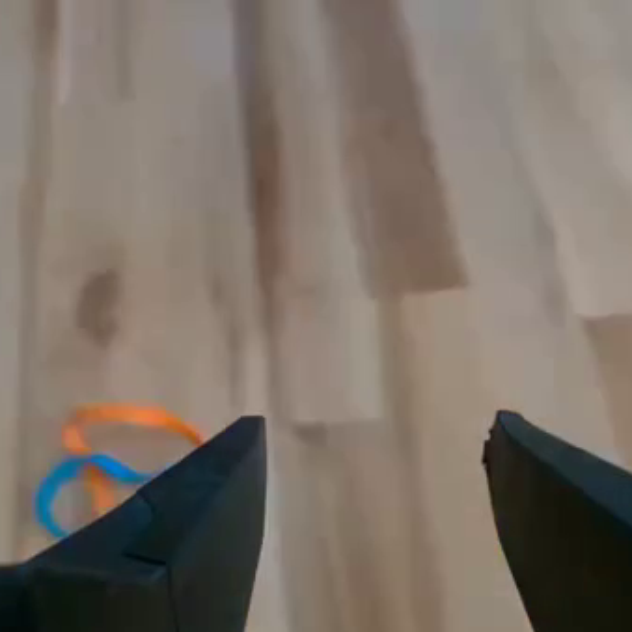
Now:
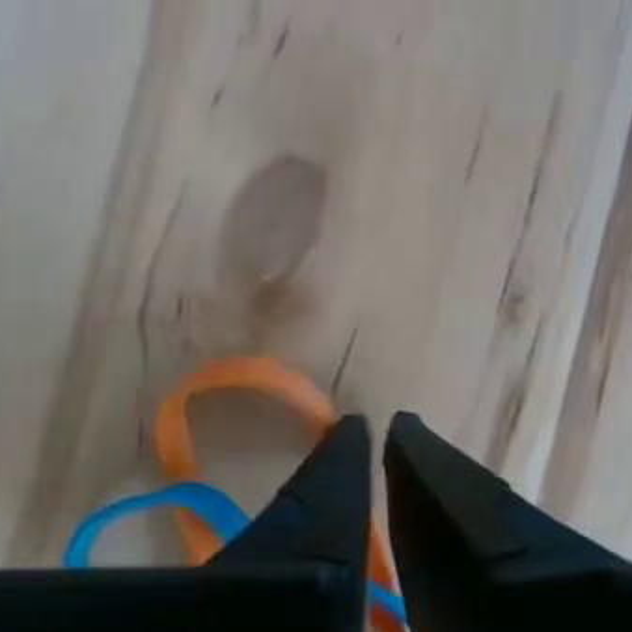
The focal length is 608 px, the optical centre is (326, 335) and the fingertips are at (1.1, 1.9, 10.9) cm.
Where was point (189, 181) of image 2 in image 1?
[52, 308]
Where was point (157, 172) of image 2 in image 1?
[38, 306]
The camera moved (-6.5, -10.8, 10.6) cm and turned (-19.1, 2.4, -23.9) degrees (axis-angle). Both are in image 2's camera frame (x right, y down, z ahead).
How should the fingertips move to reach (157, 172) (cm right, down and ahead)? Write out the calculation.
Match in image 1: (38, 306)
Lens distortion: small
Corrected for the turn = (38, 306) rotated by (19.1, -2.4, 23.9) degrees = (59, -47)
Shift in y = -47 - 172 = -219 px
Pixels from centre = -47 - 335 = -382 px
Depth = (focal length * move down - pixels from centre * move ahead) / shift = (608 * (-10.8) - (-382) * 10.6) / (-219) = (-6566.4 - (-4049.2)) / (-219) = -2517.2 / (-219) = 11.5 cm
Right of the camera = (x - centre x) * depth / focal length = (157 - 326) * 11.5 / 608 = -3.2 cm
Down from the camera = (y - centre y) * depth / focal length = (172 - 335) * 11.5 / 608 = -3.1 cm
Offset = (right, down, depth) - fingertips = (-3.2, -3.1, 11.5) - (1.1, 1.9, 10.9) = (-4.3, -5.0, 0.6) cm
Between the fingers? no
